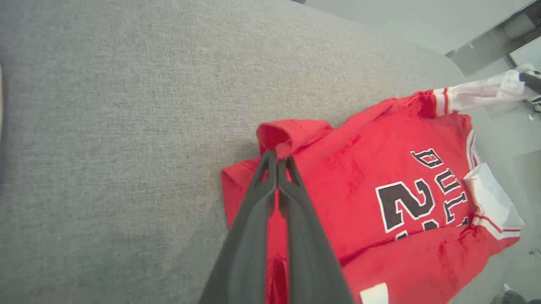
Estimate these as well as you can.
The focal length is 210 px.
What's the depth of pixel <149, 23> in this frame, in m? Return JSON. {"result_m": 0.171}
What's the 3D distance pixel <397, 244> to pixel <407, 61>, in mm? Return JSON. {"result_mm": 327}
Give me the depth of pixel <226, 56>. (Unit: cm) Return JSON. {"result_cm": 18.8}
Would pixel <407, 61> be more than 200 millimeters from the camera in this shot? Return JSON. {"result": true}
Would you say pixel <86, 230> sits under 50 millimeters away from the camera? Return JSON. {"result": false}
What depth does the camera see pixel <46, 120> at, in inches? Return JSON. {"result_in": 4.6}
